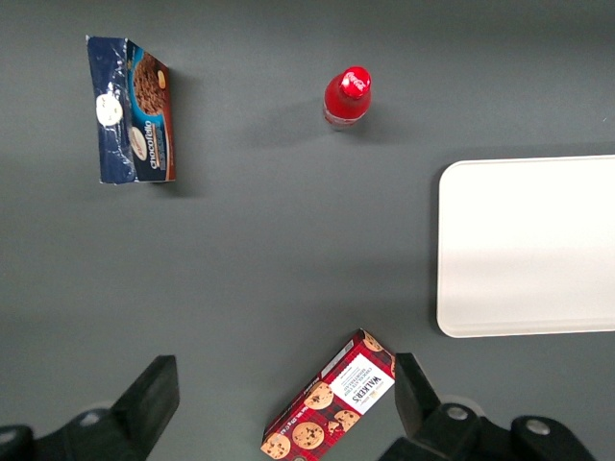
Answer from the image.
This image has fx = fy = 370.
camera-to-spot at pixel (9, 239) distance = 0.52 m
the spot at pixel (313, 209) z-depth = 0.52 m
closer to camera (the spot at pixel (269, 131) vs the spot at pixel (589, 431)) = The spot at pixel (269, 131)
